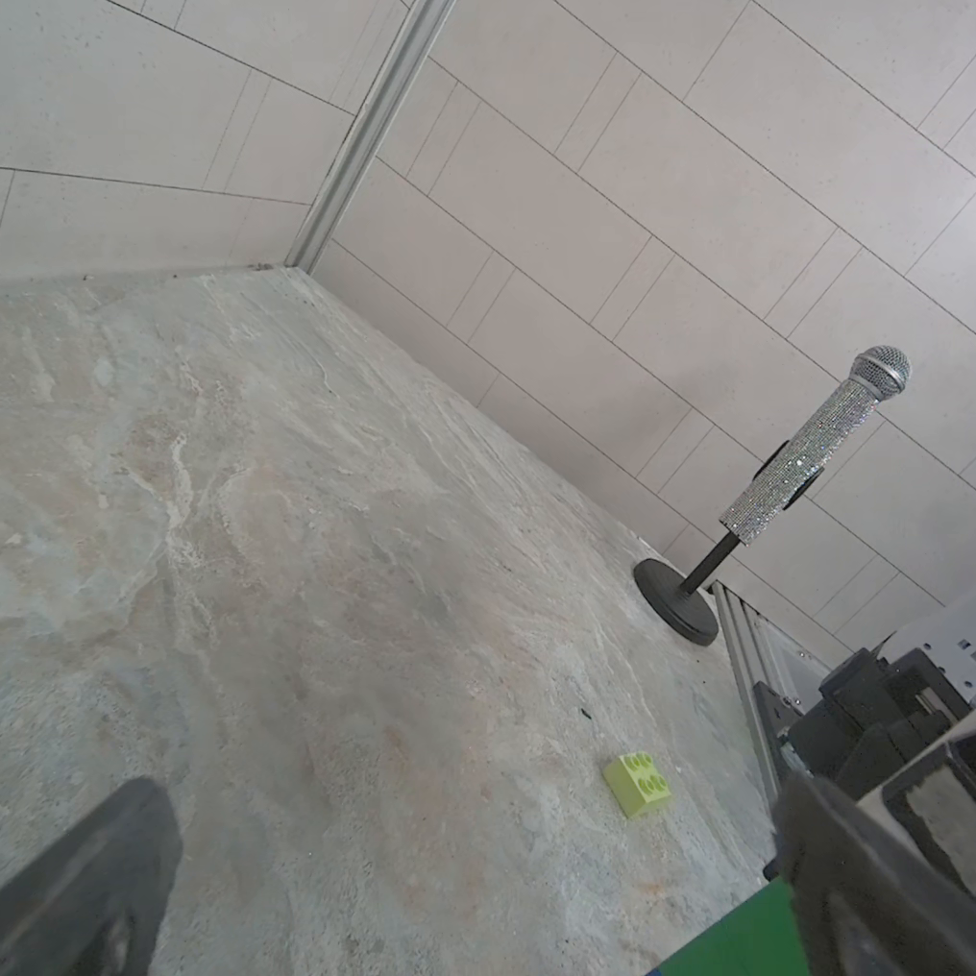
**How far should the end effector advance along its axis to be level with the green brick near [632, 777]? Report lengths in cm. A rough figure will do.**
22 cm

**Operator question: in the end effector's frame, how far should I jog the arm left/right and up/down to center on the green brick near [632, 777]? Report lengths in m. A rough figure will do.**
Right by 0.10 m, then down by 0.30 m

